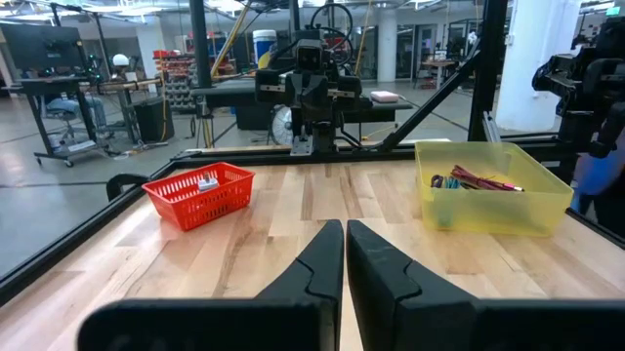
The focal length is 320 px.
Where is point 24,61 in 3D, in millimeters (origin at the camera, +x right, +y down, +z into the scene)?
(-2445, -984, 2637)

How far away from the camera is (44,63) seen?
2.745 meters

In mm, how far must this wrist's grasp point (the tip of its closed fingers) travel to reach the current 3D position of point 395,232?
351

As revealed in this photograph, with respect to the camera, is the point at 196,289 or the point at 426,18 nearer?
the point at 196,289

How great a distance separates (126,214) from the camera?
1.725 ft

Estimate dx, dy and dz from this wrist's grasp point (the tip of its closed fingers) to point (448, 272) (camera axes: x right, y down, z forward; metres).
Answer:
(0.143, 0.089, 0.250)

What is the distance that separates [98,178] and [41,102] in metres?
1.251

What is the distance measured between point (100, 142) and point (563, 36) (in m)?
4.472

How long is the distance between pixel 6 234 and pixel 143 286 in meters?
2.210

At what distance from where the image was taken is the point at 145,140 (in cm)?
334.8

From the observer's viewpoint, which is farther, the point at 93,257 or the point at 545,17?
the point at 545,17

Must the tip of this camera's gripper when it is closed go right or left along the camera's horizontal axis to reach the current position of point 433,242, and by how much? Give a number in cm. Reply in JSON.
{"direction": "right", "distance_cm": 14.6}

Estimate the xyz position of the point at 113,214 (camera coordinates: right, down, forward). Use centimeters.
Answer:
(-33.1, 5.8, 51.5)

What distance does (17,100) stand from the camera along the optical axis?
4262 mm

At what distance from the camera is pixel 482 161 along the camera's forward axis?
59.8cm

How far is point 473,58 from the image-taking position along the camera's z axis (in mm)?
647

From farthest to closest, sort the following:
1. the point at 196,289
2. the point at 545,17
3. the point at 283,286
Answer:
the point at 545,17
the point at 196,289
the point at 283,286

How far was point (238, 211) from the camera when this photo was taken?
1.704 feet

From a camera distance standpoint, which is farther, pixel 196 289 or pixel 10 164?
pixel 10 164

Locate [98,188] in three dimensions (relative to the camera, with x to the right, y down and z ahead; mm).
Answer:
(-1645, 77, 2374)

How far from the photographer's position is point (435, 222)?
0.441m

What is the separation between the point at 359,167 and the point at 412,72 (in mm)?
3246

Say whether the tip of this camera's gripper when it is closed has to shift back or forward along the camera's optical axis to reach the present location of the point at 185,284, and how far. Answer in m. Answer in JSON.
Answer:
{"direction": "forward", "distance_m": 0.254}

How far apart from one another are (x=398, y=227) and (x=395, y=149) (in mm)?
305

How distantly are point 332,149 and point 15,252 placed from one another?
78.44 inches

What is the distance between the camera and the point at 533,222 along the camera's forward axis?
1.343ft

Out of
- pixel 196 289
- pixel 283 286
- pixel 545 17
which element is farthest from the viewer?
pixel 545 17
